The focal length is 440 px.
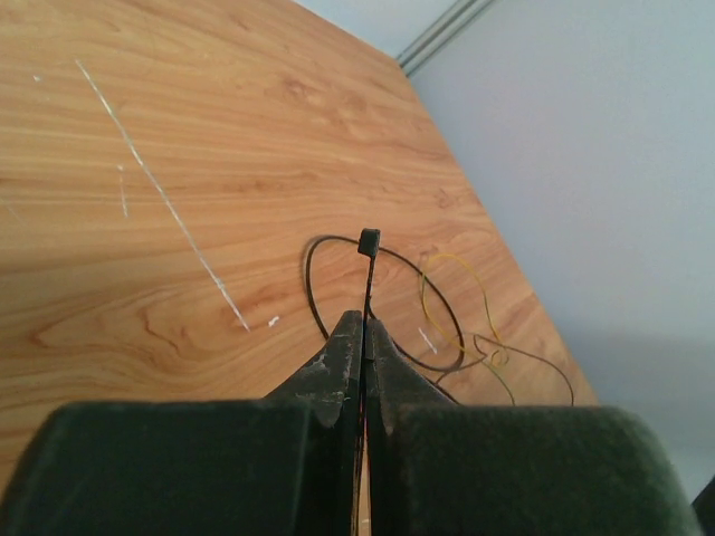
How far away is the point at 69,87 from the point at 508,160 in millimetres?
649

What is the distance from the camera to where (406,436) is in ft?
0.11

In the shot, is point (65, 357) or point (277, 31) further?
point (277, 31)

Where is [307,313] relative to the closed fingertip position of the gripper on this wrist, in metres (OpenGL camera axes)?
(-0.034, -0.007, -0.118)

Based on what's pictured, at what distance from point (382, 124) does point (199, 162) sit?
316 millimetres

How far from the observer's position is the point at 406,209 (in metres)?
0.46

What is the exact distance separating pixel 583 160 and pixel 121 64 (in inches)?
25.27

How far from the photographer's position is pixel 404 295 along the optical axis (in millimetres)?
368

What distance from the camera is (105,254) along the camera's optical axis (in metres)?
0.19

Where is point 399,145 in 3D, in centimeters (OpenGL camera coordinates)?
(4.3, 15.5, -53.7)

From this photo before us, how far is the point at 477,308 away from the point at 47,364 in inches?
15.59

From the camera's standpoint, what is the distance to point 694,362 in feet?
2.09

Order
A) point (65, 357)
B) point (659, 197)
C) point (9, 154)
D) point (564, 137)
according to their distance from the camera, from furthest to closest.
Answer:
1. point (564, 137)
2. point (659, 197)
3. point (9, 154)
4. point (65, 357)

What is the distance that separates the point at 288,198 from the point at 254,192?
1.22 inches

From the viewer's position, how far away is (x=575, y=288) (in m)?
0.70

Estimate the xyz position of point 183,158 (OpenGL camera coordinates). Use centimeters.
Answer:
(-10.5, 6.6, -25.3)

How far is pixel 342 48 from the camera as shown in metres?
0.56

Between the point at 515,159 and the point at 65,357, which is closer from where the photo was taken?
the point at 65,357

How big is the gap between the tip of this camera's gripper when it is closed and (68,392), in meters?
0.11

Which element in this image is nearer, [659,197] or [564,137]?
[659,197]

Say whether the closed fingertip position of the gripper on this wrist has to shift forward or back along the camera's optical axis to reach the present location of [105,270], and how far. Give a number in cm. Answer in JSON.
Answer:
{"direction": "forward", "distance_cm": 3.5}

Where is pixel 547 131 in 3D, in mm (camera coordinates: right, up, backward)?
(293, 225, -692)

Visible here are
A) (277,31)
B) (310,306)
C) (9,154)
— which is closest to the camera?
(9,154)

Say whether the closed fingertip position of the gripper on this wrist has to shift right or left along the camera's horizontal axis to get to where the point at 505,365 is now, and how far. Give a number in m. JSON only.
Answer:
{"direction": "right", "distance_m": 0.148}

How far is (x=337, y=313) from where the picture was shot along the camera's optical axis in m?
0.29

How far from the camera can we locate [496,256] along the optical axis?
2.023 feet

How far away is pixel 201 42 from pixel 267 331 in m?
0.23
